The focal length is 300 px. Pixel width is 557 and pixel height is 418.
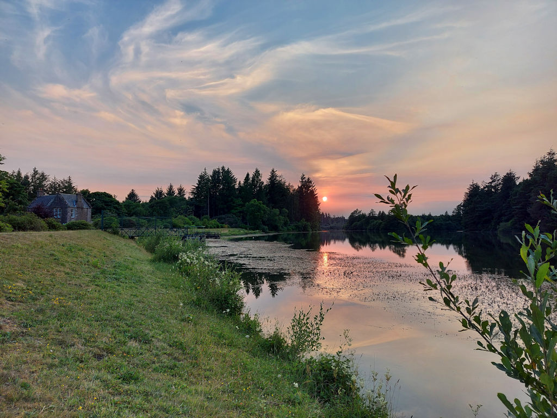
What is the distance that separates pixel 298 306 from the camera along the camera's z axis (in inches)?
491

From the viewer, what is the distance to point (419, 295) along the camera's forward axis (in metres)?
14.6

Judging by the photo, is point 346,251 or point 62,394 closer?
point 62,394

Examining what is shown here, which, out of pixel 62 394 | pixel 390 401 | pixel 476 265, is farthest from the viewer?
pixel 476 265

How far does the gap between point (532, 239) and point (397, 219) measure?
2.64ft

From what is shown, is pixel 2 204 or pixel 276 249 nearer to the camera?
pixel 2 204

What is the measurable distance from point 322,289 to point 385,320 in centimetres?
496

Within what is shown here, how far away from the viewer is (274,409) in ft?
15.4

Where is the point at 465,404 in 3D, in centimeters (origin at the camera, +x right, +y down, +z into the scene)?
(393, 409, 627)

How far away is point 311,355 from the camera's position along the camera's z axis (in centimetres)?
791

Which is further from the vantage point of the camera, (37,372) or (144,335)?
(144,335)

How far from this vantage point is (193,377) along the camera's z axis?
5.16 m

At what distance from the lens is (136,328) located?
21.2 ft

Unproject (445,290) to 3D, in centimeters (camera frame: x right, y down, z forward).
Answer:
(110, 53, 196)

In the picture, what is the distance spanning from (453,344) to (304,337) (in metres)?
4.99

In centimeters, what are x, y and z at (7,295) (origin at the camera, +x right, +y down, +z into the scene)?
(-569, 182, 629)

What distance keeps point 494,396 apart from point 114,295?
960 cm

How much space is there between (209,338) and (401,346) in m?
5.71

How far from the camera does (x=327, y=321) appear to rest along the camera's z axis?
10727 mm

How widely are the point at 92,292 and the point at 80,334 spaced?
297 cm

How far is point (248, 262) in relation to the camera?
24562 millimetres

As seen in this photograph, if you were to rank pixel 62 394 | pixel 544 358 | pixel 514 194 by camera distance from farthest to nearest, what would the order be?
pixel 514 194, pixel 62 394, pixel 544 358

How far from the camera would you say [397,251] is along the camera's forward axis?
35.1 meters
